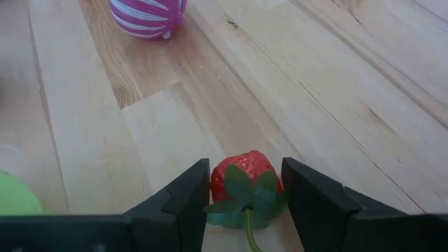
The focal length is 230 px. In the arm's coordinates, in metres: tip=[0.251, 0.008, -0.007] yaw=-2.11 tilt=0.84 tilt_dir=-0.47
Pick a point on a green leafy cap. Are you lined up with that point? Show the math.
Green leafy cap: at (243, 183)
Spot straight below the gripper: (246, 166)
Error right in the picture ≈ -0.001 m
Error up in the picture ≈ -0.011 m
Picture right, in the arm's axes = (cos(yaw), sin(yaw)) = (cos(-2.11), sin(-2.11)) = (-0.513, -0.858)
Picture up, in the arm's axes = (-sin(yaw), cos(yaw)) = (0.858, -0.513)
Move = error right × picture right + error up × picture up = -0.001 × (-0.513, -0.858) + (-0.011) × (0.858, -0.513) = (-0.009, 0.007) m
Goal = tip + move = (0.251, 0.008) + (-0.009, 0.007) = (0.242, 0.015) m
Length of the move = √((-0.009)² + 0.007²) = 0.011 m
Lined up (within 0.02 m)? 0.011 < 0.02, so yes
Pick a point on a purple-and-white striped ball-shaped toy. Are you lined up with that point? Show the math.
Purple-and-white striped ball-shaped toy: at (148, 17)
Spot straight below the gripper: (246, 166)
Error right in the picture ≈ -0.059 m
Error up in the picture ≈ 0.097 m
Picture right, in the arm's axes = (cos(yaw), sin(yaw)) = (cos(-2.11), sin(-2.11)) = (-0.513, -0.858)
Picture up, in the arm's axes = (-sin(yaw), cos(yaw)) = (0.858, -0.513)
Move = error right × picture right + error up × picture up = -0.059 × (-0.513, -0.858) + 0.097 × (0.858, -0.513) = (0.113, 0.001) m
Goal = tip + move = (0.251, 0.008) + (0.113, 0.001) = (0.364, 0.009) m
Length of the move = √(0.113² + 0.001²) = 0.113 m
Lined up (within 0.02 m)? 0.113 ≥ 0.02, so no
